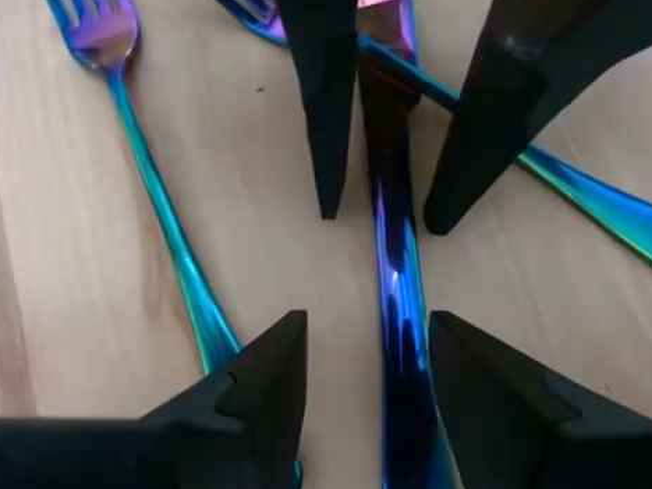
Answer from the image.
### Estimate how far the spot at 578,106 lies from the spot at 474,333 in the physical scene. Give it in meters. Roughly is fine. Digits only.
0.09

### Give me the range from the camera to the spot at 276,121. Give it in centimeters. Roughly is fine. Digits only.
13

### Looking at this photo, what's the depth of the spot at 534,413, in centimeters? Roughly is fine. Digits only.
6

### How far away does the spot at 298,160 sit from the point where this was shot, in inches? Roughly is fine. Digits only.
5

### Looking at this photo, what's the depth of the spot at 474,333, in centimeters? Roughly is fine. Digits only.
9

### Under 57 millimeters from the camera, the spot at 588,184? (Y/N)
N

